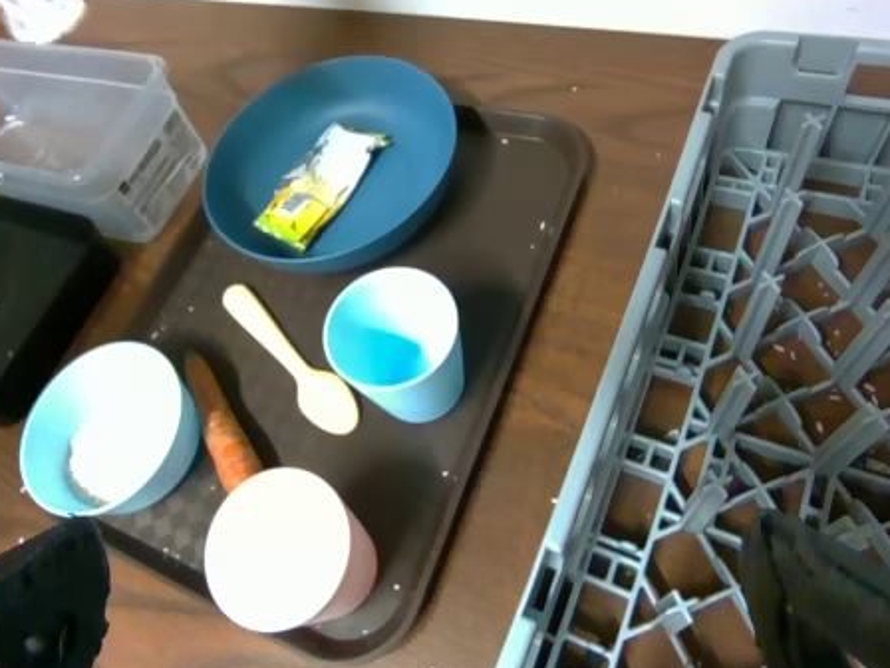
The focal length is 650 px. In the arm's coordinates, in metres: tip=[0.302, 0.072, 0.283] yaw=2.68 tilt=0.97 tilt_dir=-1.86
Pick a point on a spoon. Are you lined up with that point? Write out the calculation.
Spoon: pixel (326, 402)
Going straight down, the gripper lands at: (534, 654)
Error right in the image ~ -0.130 m
Error up in the image ~ 0.158 m
Image right, in the arm's axes = (cos(yaw), sin(yaw)) = (cos(2.68), sin(2.68)) = (-0.895, 0.445)
Image up, in the arm's axes = (-sin(yaw), cos(yaw)) = (-0.445, -0.895)
Move = error right * image right + error up * image up = -0.130 * (-0.895, 0.445) + 0.158 * (-0.445, -0.895) = (0.046, -0.199) m
Goal = tip + move = (0.302, 0.072) + (0.046, -0.199) = (0.348, -0.127) m
Distance to move = sqrt(0.046**2 + (-0.199)**2) = 0.204 m
Lined up (within 0.02 m)? 0.204 >= 0.02, so no
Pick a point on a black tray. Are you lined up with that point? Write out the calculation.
Black tray: pixel (398, 468)
Going straight down, the gripper lands at: (534, 654)
Error right in the image ~ -0.082 m
Error up in the image ~ 0.111 m
Image right, in the arm's axes = (cos(yaw), sin(yaw)) = (cos(2.68), sin(2.68)) = (-0.895, 0.445)
Image up, in the arm's axes = (-sin(yaw), cos(yaw)) = (-0.445, -0.895)
Move = error right * image right + error up * image up = -0.082 * (-0.895, 0.445) + 0.111 * (-0.445, -0.895) = (0.024, -0.136) m
Goal = tip + move = (0.302, 0.072) + (0.024, -0.136) = (0.326, -0.064) m
Distance to move = sqrt(0.024**2 + (-0.136)**2) = 0.138 m
Lined up (within 0.02 m)? 0.138 >= 0.02, so no
